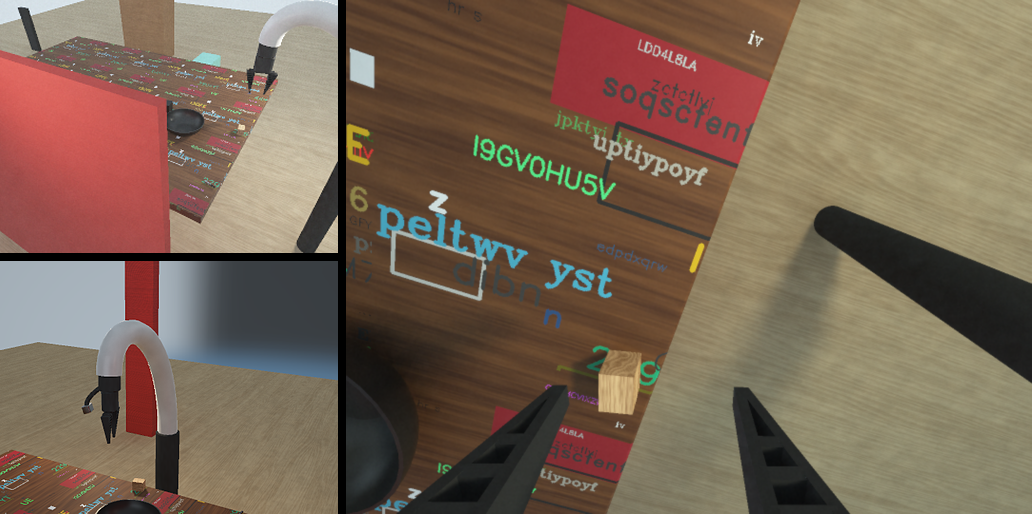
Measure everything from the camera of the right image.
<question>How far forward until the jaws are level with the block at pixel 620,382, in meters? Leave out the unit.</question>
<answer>0.103</answer>
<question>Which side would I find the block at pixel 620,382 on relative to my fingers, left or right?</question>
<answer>left</answer>
